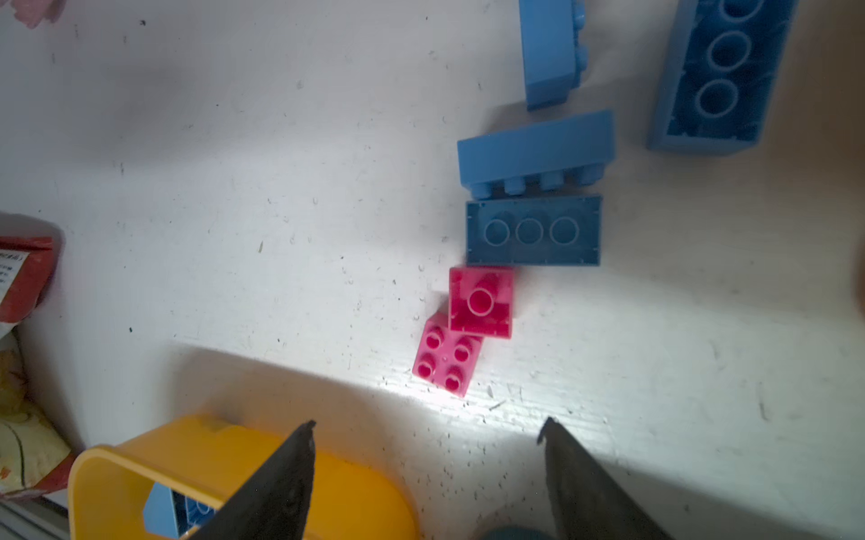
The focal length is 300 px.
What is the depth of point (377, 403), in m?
0.201
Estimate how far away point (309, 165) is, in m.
0.201
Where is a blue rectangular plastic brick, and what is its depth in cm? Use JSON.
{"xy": [728, 38], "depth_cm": 11.6}
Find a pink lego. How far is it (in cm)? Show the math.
Location: (448, 351)
Opposite edges: (420, 343), (476, 363)
Size in the image = sqrt((476 - 420)^2 + (363 - 343)^2) = 59 px
Real size: about 3.1 cm
Depth = focal length * real size / size in the image = 300 * 3.1 / 59 = 15.8 cm
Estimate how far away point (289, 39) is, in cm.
19.6
